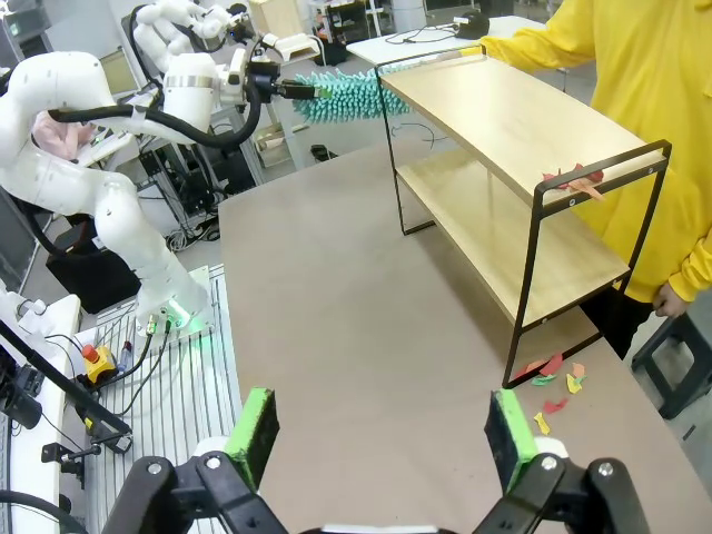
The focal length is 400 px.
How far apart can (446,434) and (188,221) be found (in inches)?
93.34

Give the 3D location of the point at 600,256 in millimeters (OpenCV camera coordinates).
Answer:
(340, -26, 484)

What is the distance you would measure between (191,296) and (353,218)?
0.457 meters

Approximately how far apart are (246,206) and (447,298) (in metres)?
0.605

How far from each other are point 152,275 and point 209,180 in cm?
160.7

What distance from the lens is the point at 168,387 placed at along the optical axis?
2.815 ft

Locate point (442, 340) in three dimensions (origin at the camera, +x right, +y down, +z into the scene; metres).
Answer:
(0.143, 0.107, 0.641)

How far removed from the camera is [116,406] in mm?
840

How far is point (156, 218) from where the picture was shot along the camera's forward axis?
2429 mm

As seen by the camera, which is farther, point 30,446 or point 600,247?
point 30,446

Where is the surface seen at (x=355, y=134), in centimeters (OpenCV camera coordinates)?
(0.6, -114.8, 312.7)

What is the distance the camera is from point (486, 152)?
1.257 ft

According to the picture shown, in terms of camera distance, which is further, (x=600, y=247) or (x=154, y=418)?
(x=154, y=418)

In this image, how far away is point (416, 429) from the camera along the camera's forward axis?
549mm

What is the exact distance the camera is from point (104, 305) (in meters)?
2.255

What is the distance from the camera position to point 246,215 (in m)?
1.005

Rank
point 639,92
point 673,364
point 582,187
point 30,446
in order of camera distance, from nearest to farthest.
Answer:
1. point 582,187
2. point 639,92
3. point 30,446
4. point 673,364

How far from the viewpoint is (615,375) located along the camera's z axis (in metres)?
0.521

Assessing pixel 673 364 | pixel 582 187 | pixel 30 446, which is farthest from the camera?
pixel 673 364

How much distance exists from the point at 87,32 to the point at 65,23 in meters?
0.446

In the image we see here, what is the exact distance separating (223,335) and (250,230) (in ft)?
0.865

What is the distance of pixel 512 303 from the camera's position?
46.9 cm

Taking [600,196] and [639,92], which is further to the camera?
[639,92]
